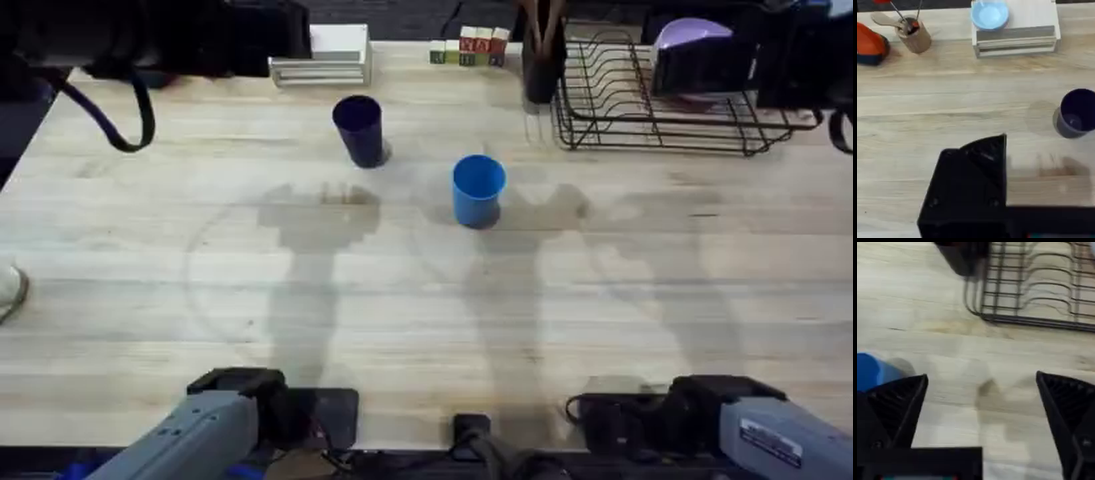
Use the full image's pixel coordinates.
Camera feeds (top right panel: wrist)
The real-world distance between the surface at [1067, 197] and the wooden utensil pot located at [916, 36] is approximately 45 centimeters.
The wooden utensil pot located at [916, 36] is at a depth of 53 centimeters.
Of the surface at [1067, 197] and the light blue bowl located at [990, 13], the more remote from the camera is the light blue bowl located at [990, 13].
The vector from the white stepped stand located at [1015, 33] to the navy cup located at [1082, 113] has a length of 22 centimeters.
As the crow flies, the surface at [883, 225] to the light blue bowl located at [990, 13] is 47 centimeters.
